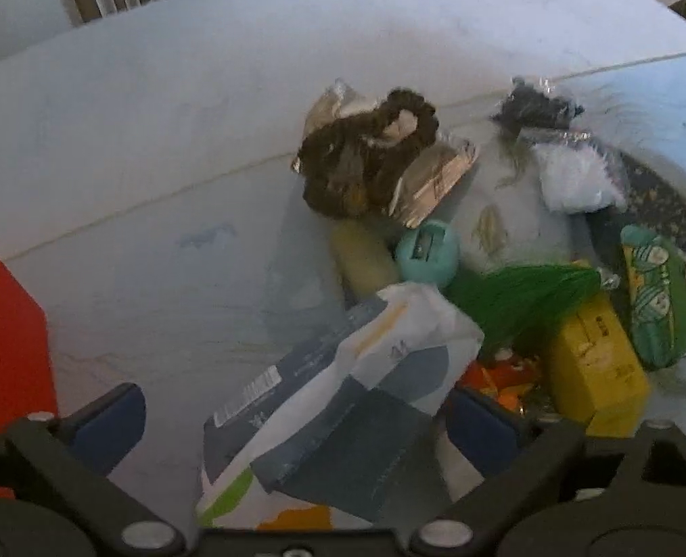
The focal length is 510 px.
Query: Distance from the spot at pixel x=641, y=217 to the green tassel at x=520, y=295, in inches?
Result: 5.2
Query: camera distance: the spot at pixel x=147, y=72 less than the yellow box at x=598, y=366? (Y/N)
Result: N
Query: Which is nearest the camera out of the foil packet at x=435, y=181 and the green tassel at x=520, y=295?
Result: green tassel
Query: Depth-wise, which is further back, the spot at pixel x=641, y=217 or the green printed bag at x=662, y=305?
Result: spot at pixel x=641, y=217
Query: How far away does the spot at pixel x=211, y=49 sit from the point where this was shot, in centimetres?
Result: 38.3
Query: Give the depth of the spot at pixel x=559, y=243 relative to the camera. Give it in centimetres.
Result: 26.3
